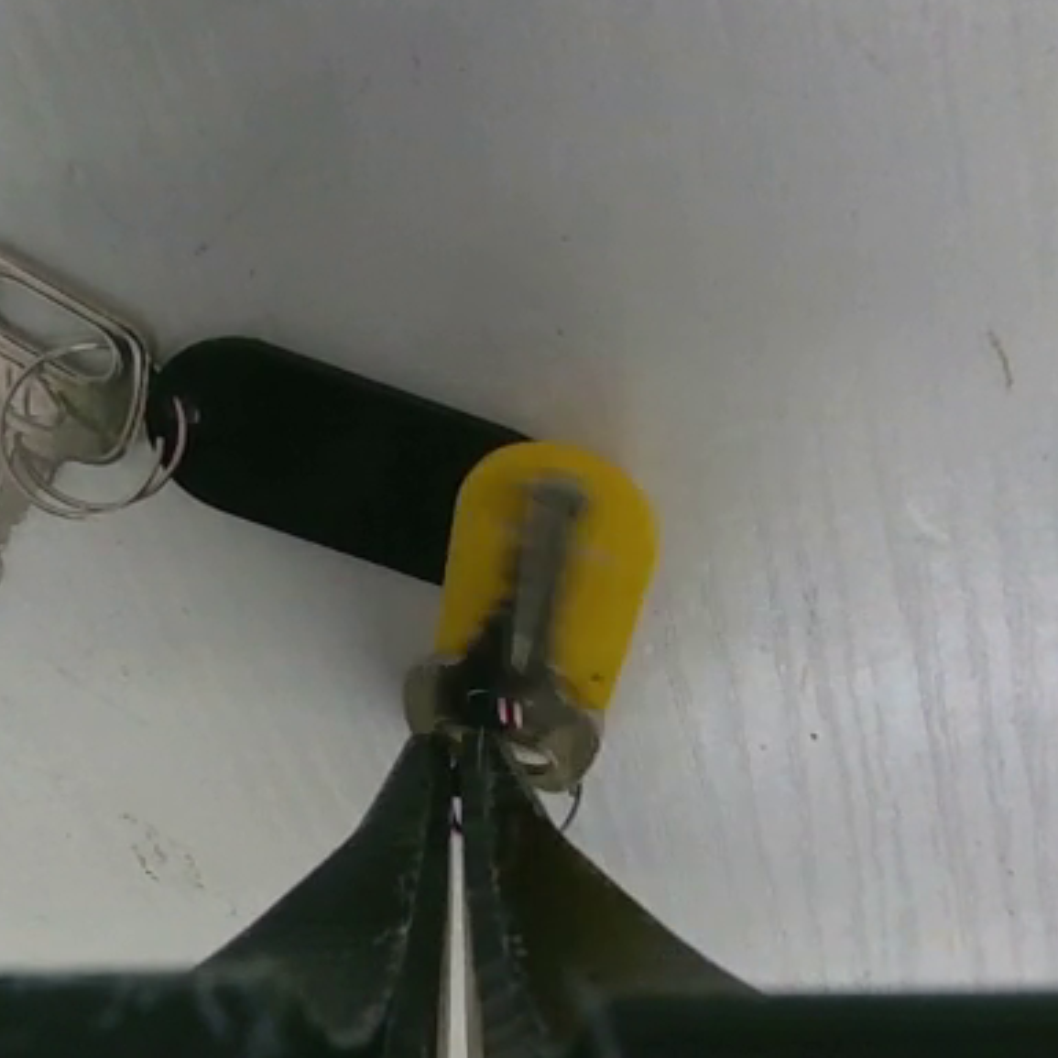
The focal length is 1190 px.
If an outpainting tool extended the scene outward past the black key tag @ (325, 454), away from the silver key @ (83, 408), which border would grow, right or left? Right
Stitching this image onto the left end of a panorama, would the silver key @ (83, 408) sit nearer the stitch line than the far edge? No
